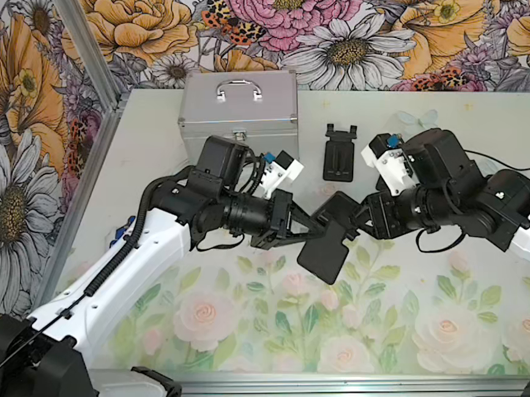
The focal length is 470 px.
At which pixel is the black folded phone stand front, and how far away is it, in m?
(339, 152), 1.029 m
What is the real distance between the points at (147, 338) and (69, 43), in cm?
68.6
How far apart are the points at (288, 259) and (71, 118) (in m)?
0.609
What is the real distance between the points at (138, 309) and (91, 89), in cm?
59.5
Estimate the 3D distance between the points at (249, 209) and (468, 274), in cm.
50.3
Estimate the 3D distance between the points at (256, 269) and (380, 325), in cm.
26.3
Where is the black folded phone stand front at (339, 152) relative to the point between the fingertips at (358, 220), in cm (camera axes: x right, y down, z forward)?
-1.6, -9.9, 28.6
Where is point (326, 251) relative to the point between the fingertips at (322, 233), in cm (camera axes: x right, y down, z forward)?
0.7, 2.8, 0.1
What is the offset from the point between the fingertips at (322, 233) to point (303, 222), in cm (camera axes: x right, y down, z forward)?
-2.9, -1.8, -0.7
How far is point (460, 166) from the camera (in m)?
0.570
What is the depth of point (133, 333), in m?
0.850
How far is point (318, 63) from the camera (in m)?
1.205
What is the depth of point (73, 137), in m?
1.095
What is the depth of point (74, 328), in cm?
43.1
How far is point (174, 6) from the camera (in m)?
1.064
